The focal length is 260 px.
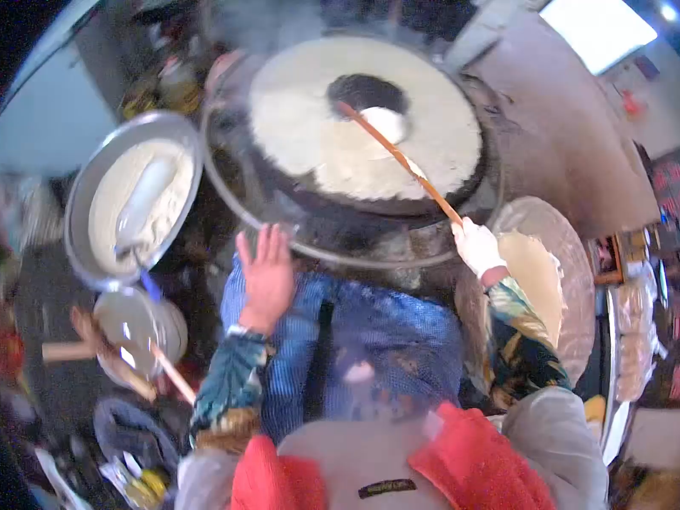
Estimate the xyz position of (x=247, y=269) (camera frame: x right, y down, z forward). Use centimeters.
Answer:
(-14.8, 2.2, 39.9)

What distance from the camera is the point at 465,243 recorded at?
0.454m

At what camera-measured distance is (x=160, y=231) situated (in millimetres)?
655

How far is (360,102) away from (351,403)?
59.4cm

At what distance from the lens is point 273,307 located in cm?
37.3

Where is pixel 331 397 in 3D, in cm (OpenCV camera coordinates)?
(-1.7, 22.0, 36.3)

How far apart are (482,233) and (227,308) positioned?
0.518 meters

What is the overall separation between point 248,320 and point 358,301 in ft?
1.170

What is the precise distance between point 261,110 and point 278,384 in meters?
0.528

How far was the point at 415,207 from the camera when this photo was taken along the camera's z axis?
1.631ft

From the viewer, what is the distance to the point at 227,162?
46.3 cm

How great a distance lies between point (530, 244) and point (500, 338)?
0.685m

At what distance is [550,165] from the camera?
76.2cm

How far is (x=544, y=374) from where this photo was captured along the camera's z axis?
0.241 m

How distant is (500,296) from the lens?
367 mm

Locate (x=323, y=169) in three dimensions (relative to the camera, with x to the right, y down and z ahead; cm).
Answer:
(-3.3, -15.9, 47.2)

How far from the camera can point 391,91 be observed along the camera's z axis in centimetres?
53.8

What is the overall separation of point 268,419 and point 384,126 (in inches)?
22.53
